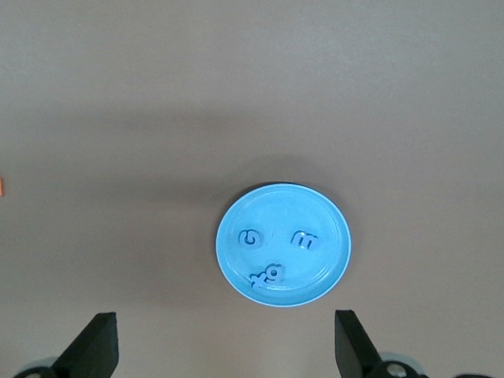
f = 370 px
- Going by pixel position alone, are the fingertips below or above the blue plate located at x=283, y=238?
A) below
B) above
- A) below
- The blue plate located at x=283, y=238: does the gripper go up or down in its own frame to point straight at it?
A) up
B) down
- B) down
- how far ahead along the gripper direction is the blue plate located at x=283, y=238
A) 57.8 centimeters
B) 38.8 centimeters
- B) 38.8 centimeters
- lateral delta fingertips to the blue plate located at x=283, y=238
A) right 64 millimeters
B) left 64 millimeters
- A) right 64 millimeters
